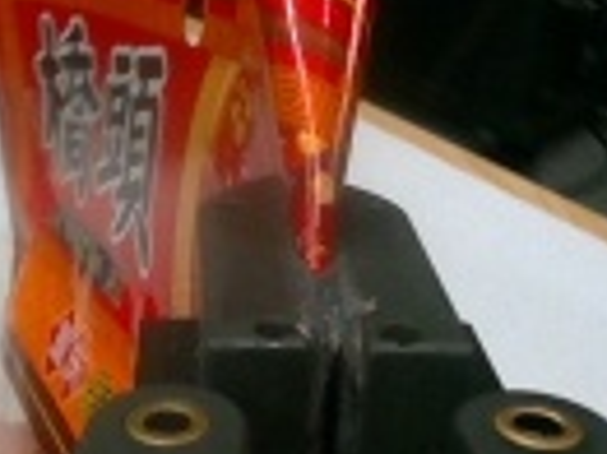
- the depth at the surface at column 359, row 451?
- The depth is 8.0 cm.
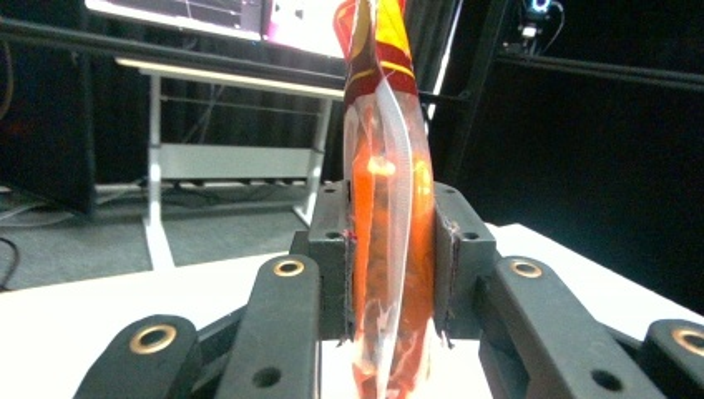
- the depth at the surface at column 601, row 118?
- The depth is 114.8 cm.
